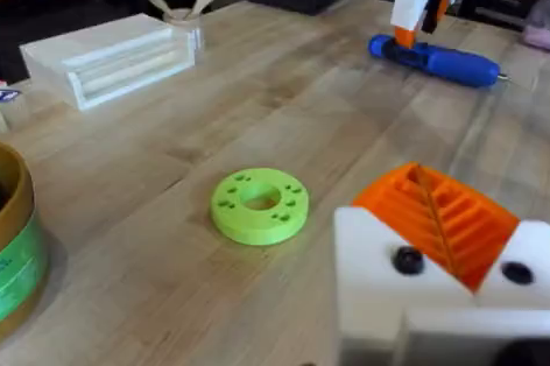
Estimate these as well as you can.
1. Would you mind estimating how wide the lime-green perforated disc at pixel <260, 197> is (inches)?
3.4
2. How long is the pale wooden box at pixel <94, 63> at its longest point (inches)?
8.5
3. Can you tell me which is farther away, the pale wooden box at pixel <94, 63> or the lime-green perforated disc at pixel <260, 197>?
pale wooden box
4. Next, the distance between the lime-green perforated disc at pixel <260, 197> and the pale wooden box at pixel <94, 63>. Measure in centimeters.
31.4
